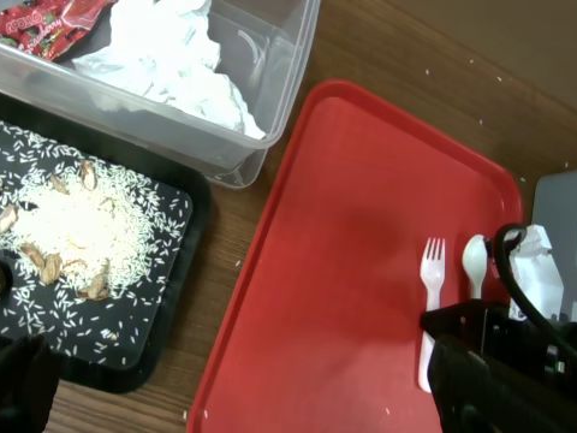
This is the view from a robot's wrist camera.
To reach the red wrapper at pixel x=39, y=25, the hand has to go left.
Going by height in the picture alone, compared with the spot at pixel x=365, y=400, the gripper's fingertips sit higher.
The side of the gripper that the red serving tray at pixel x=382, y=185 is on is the right.
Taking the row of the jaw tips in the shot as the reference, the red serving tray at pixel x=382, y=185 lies above it.
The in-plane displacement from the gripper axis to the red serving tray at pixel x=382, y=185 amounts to 15.3 cm right and 8.6 cm down.
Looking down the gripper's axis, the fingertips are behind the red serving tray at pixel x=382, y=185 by 33.2 cm.
